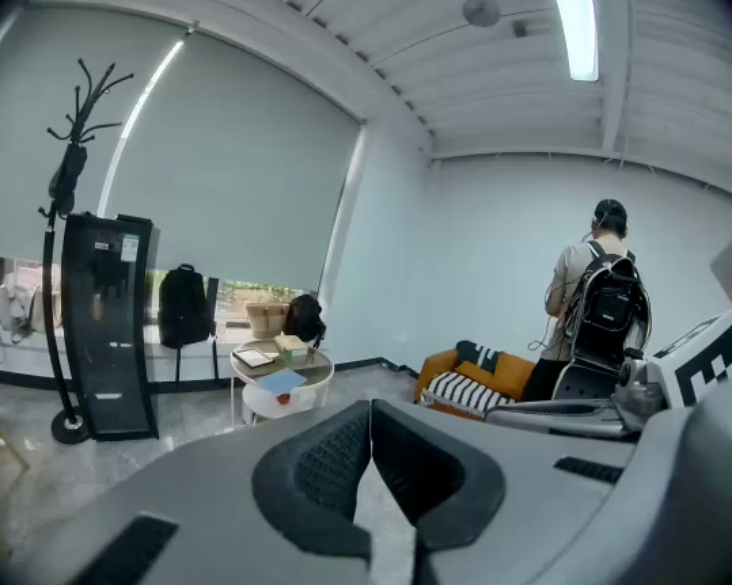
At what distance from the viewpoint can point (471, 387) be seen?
1525mm

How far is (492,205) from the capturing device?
6.590 ft

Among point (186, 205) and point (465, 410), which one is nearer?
point (186, 205)

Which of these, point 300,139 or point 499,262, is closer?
point 300,139

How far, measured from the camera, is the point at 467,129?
6.597 ft

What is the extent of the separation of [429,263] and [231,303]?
85.29 inches

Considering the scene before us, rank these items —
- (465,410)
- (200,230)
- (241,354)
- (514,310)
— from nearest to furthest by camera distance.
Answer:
1. (241,354)
2. (200,230)
3. (465,410)
4. (514,310)

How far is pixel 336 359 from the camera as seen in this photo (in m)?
2.09

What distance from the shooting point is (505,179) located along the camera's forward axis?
1911 mm

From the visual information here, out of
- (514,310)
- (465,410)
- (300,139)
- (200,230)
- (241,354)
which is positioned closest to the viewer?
(241,354)

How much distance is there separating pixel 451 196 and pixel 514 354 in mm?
1969

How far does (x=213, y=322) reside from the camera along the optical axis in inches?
52.26

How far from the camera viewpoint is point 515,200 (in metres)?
1.84

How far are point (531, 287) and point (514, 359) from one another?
0.73 metres

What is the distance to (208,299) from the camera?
4.529 ft

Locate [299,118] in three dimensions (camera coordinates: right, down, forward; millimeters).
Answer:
(-588, -1540, 1476)

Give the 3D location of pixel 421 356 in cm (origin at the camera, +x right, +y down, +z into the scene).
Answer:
(67.8, 77.8, 238.6)

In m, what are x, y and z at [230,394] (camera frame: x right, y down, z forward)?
(-1.044, 0.772, 1.311)

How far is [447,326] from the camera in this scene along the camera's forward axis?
2228 mm

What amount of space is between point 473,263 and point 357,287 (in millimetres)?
1292

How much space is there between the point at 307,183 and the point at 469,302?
201.4 cm

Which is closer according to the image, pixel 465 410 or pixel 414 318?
pixel 465 410

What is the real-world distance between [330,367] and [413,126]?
9.098 ft
